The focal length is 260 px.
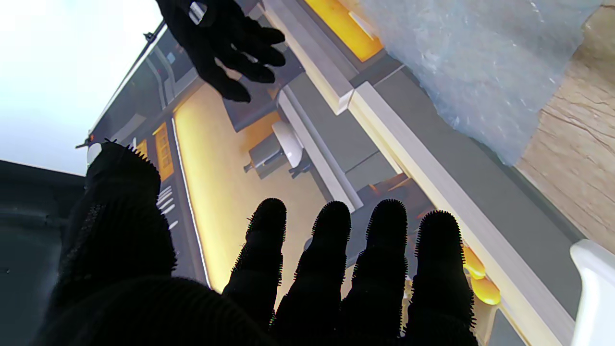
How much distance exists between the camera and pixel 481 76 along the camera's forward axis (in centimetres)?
31.9

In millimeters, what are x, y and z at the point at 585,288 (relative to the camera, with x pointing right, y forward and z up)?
(179, 161, -67)

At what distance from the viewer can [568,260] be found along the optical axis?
36.2cm

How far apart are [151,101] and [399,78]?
89.9 centimetres

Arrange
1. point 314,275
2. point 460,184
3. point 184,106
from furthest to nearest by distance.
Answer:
point 184,106, point 460,184, point 314,275

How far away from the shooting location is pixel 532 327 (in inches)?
14.02

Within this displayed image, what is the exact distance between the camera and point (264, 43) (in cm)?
30.2

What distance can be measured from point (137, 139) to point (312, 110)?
706 mm

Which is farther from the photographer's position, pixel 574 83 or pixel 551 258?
pixel 551 258

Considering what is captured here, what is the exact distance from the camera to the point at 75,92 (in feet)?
3.94

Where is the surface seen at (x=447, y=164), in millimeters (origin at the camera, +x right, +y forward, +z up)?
(261, 468, 31)

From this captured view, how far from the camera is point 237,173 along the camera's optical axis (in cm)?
68.0

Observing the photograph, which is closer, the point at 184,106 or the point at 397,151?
the point at 397,151

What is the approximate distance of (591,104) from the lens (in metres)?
0.20

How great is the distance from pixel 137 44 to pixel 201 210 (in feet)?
2.96

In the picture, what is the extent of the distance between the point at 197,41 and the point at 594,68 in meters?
0.33

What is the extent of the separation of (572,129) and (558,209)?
0.699ft

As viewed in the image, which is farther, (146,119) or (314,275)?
(146,119)

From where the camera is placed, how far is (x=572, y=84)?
0.20 m

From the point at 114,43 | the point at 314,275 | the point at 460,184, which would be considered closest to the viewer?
the point at 314,275

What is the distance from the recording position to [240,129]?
2.386ft

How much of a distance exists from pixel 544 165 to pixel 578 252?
0.789ft

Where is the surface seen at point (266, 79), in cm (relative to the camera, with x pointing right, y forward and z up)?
(-4.1, 31.2, 12.1)
